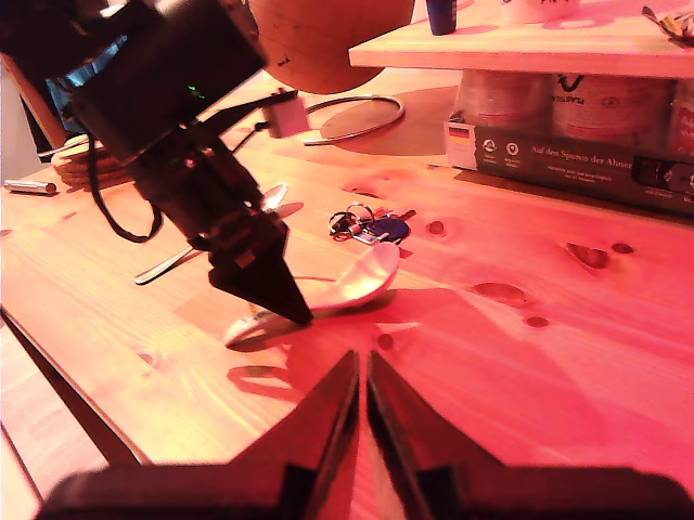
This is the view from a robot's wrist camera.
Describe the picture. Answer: Under reddish light, a black robot arm reaches toward a spoon-like utensil on a table, with keys, another spoon and a box of tubs nearby.
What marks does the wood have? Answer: It has dark knots and visible grain.
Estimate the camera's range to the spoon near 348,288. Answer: 0.393 meters.
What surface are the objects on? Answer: A wooden tabletop
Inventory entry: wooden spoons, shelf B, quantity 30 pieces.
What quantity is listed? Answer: 30 pieces
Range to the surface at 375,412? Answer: 0.106 meters.
